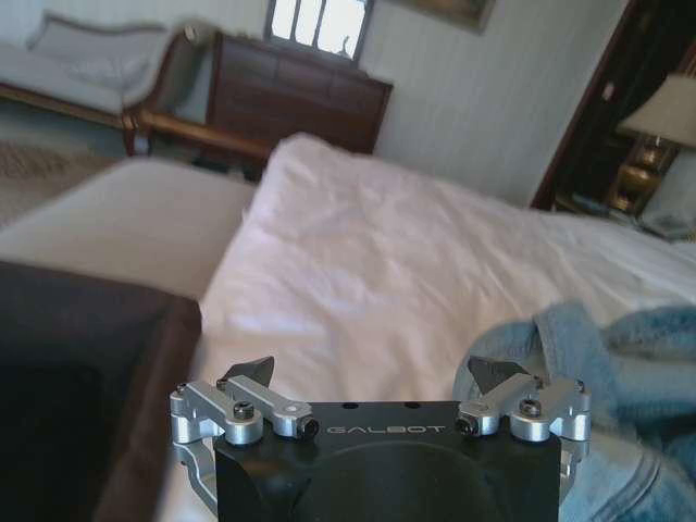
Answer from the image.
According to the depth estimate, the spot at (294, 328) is 0.48 m from the camera.
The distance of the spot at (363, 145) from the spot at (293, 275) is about 2.56 m.
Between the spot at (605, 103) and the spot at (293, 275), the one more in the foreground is the spot at (293, 275).
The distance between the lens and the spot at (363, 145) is 2.98 m.
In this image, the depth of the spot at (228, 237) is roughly 1.06 m.
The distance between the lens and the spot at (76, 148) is 2.56 m.
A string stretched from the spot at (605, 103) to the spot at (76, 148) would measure 3.74 m.
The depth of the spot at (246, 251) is 0.63 m.
